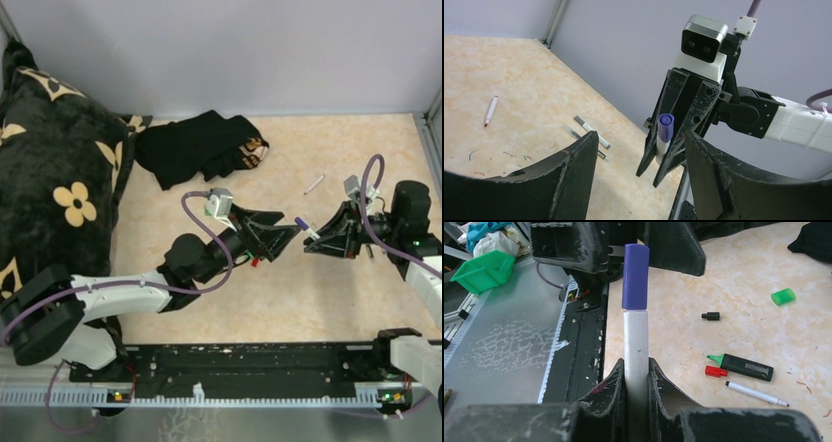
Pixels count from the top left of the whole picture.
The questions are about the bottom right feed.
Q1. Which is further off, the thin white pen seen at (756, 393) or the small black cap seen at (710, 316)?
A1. small black cap

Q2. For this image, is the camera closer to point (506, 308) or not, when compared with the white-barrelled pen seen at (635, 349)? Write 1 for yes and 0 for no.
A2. 0

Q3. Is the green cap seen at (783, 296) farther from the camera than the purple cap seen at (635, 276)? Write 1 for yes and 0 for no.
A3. 1

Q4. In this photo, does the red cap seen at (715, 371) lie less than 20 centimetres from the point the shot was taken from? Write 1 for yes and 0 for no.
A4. 0

